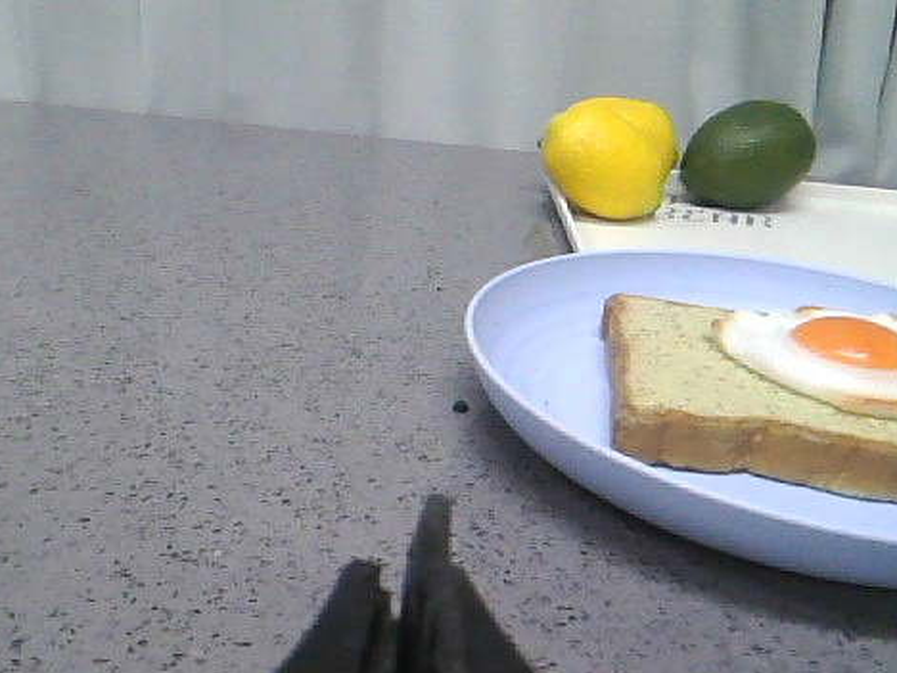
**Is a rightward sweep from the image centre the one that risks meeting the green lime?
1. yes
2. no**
1

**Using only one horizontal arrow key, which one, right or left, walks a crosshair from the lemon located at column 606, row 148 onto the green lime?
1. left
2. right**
2

